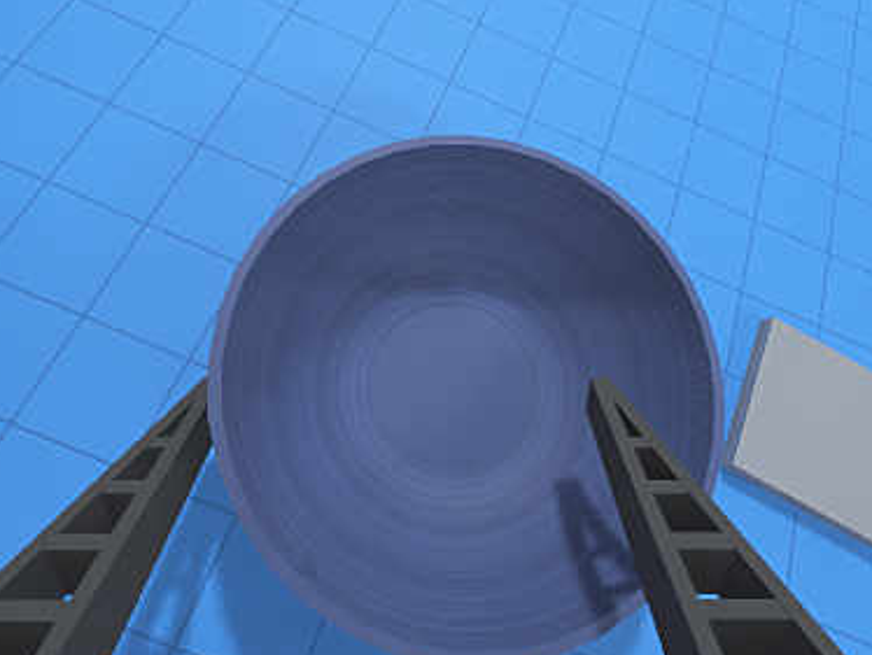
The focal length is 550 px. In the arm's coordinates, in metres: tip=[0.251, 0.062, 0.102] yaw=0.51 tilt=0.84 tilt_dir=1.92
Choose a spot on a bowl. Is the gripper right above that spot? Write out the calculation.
Bowl: pixel (453, 397)
Spot straight below the gripper: (398, 404)
Offset right in the picture ≈ 0.018 m
Offset up in the picture ≈ 0.003 m
Picture right, in the arm's axes = (cos(yaw), sin(yaw)) = (cos(0.51), sin(0.51)) = (0.873, 0.488)
Picture up, in the arm's axes = (-sin(yaw), cos(yaw)) = (-0.488, 0.873)
Move = offset right * picture right + offset up * picture up = 0.018 * (0.873, 0.488) + 0.003 * (-0.488, 0.873) = (0.014, 0.011) m
Goal = tip + move = (0.251, 0.062) + (0.014, 0.011) = (0.265, 0.073) m
Distance to move = sqrt(0.014^2 + 0.011^2) = 0.018 m
Lined up (within 0.02 m)? 0.018 < 0.02, so yes
